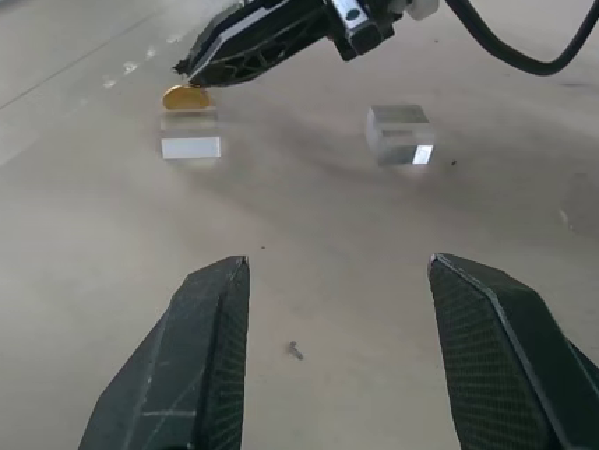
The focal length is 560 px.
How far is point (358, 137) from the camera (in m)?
0.302
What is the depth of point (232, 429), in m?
0.074
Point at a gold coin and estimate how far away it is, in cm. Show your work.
Location: (182, 97)
Edges: (162, 97), (210, 97)
Size in pixels = 210 - 162 = 48 px
Real size ≈ 2.4 cm
Distance = focal length · real size / size in pixels = 560 · 2.4 / 48 = 28.0 cm
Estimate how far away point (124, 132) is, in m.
0.290
